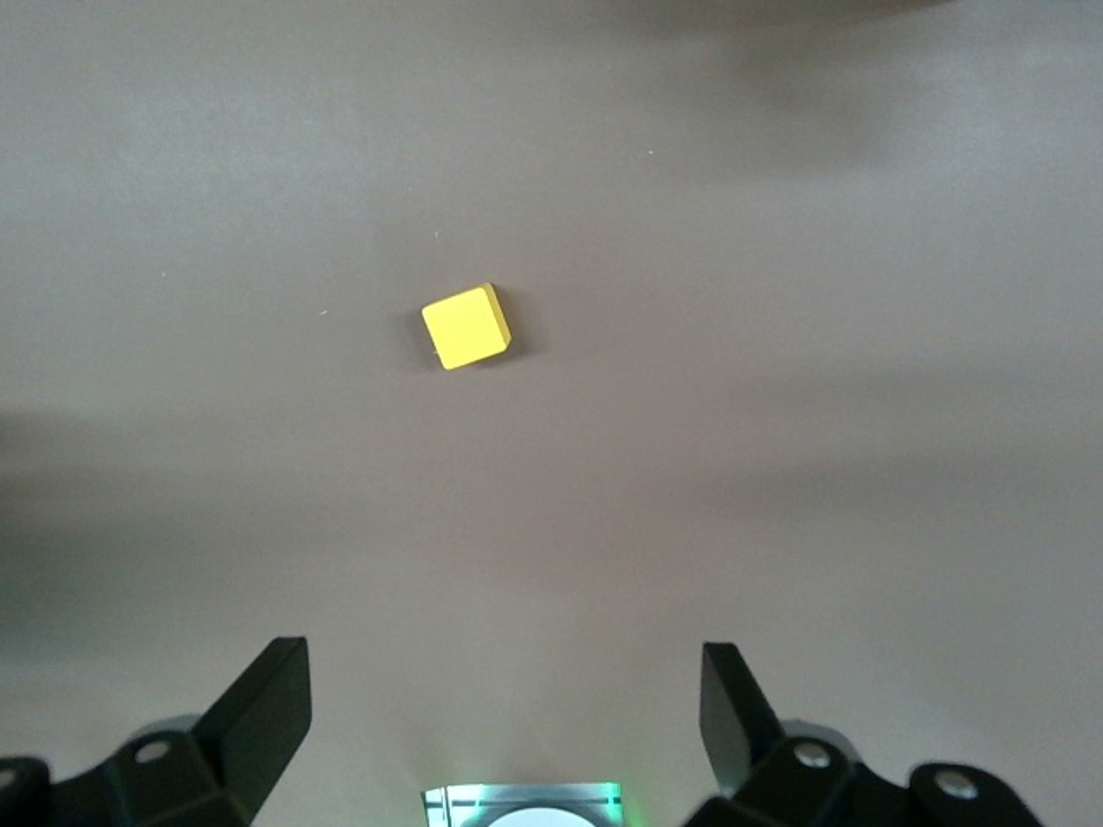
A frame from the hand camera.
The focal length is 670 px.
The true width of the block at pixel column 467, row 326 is 57 mm.
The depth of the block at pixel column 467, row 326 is 490 mm.
